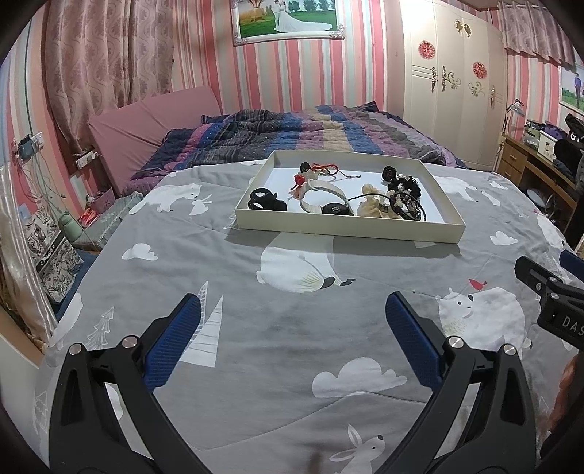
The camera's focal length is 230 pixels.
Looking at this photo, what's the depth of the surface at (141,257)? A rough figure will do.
I'd say 0.28m.
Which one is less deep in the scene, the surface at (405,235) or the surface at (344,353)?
The surface at (344,353), by the look of it.
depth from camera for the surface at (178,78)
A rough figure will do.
Around 1.78m.
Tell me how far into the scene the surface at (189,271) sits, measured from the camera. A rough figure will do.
Its depth is about 0.26m.
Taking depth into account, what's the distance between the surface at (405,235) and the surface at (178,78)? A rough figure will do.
~2.63m
